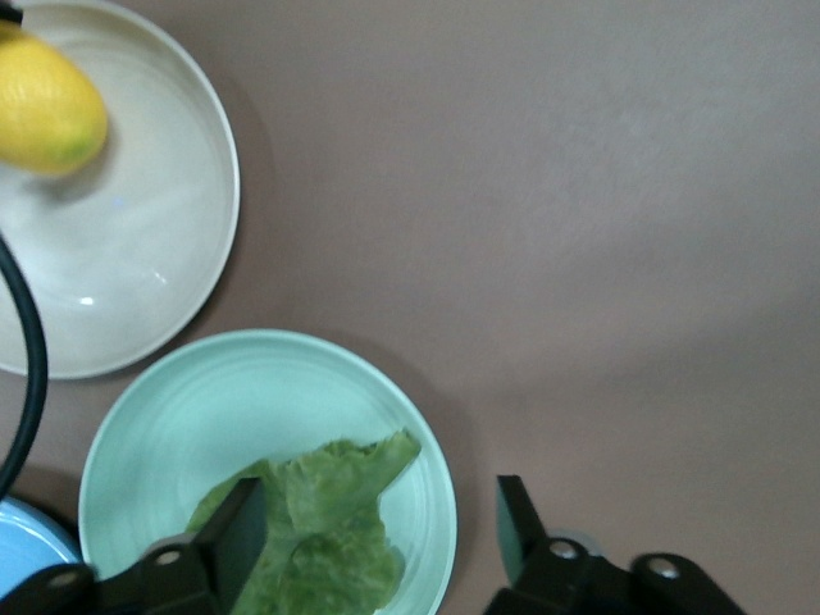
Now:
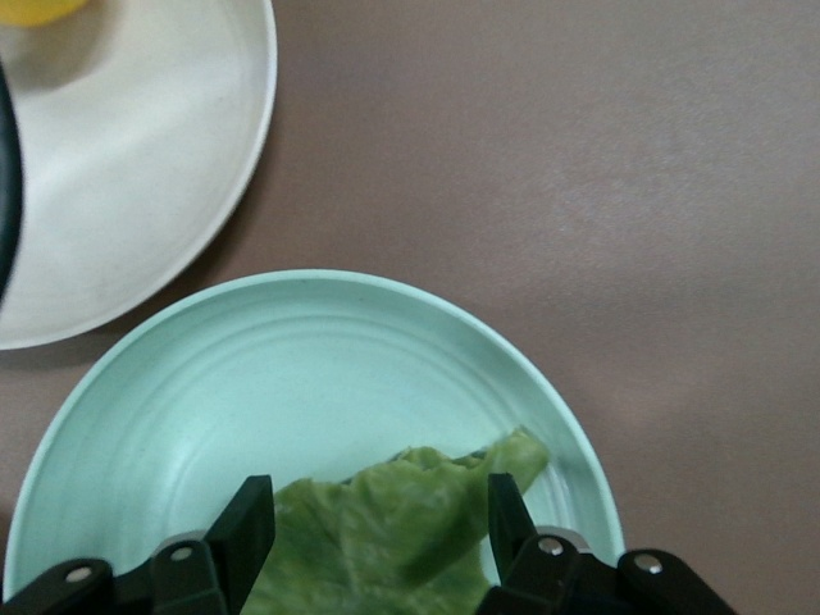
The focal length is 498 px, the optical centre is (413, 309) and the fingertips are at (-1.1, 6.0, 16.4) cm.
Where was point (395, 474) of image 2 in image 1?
[316, 459]
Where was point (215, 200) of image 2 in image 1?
[201, 271]
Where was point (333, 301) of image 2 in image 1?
[281, 347]
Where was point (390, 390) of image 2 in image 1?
[320, 401]
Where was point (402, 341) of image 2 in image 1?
[328, 372]
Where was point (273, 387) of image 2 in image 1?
[243, 399]
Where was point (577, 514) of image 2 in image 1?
[434, 484]
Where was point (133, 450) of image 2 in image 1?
[153, 439]
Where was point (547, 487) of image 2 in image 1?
[419, 467]
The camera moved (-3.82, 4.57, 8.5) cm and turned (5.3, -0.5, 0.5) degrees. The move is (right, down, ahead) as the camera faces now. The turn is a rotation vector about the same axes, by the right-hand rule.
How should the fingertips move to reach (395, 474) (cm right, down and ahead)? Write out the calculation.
Same point in image 1: (316, 459)
Lens distortion: small
Without the rotation = (316, 459) rotated by (-5.3, 0.5, -0.5) degrees = (319, 511)
Parallax in x = 319 − 395 = -76 px
Pixels from centre = 319 − 413 = -94 px
Depth = (focal length × move right − pixels from centre × move ahead) ÷ parallax = (498 × (-3.82) − (-94) × 8.5) ÷ (-76) = (-1902.36 − (-799)) ÷ (-76) = -1103.36 ÷ (-76) = 14.5 cm
Right of the camera = (x − centre x) × depth ÷ focal length = (395 − 413) × 14.5 ÷ 498 = -0.5 cm
Down from the camera = (y − centre y) × depth ÷ focal length = (474 − 309) × 14.5 ÷ 498 = 4.8 cm
Offset = (right, down, depth) − fingertips = (-0.5, 4.8, 14.5) − (-1.1, 6.0, 16.4) = (0.6, -1.2, -1.9) cm
Would closing now pinch that exact spot? maybe
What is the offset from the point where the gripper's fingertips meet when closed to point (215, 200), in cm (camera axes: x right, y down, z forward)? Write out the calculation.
Same point in image 1: (201, 271)
Lens distortion: small
Without the rotation = (201, 271) rotated by (-5.3, 0.5, -0.5) degrees = (207, 319)
Parallax in y = 319 − 200 = 119 px
Pixels from centre = 319 − 309 = 10 px
Depth = (focal length × move down − pixels from centre × move ahead) ÷ parallax = (498 × 4.57 − 10 × 8.5) ÷ 119 = (2275.86 − 85) ÷ 119 = 2190.86 ÷ 119 = 18.4 cm
Right of the camera = (x − centre x) × depth ÷ focal length = (215 − 413) × 18.4 ÷ 498 = -7.3 cm
Down from the camera = (y − centre y) × depth ÷ focal length = (200 − 309) × 18.4 ÷ 498 = -4.0 cm
Offset = (right, down, depth) − fingertips = (-7.3, -4.0, 18.4) − (-1.1, 6.0, 16.4) = (-6.2, -10.0, 2.0) cm
Would closing now pinch that exact spot? no
